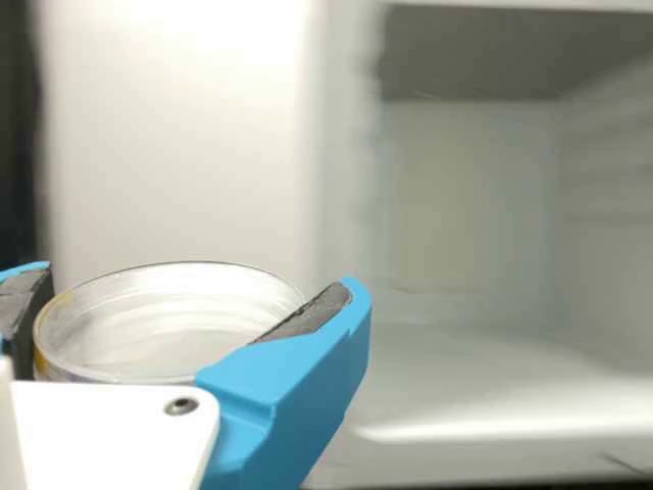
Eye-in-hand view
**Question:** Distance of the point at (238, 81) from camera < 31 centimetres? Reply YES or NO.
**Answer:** NO

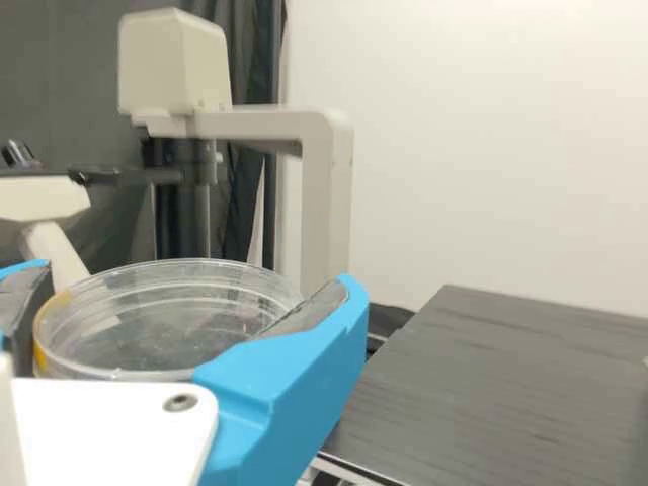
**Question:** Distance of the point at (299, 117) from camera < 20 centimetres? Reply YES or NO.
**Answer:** NO

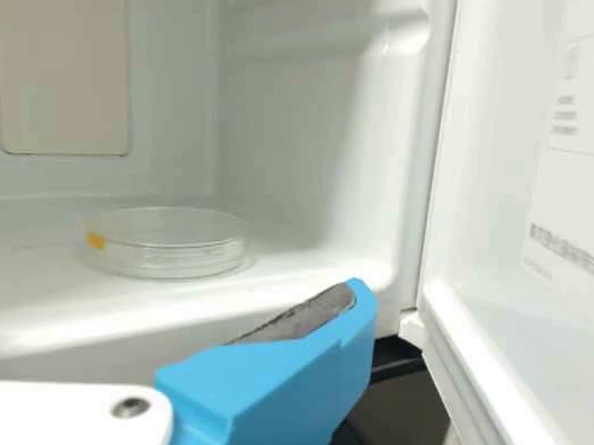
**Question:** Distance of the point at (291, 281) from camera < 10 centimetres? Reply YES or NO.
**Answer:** NO

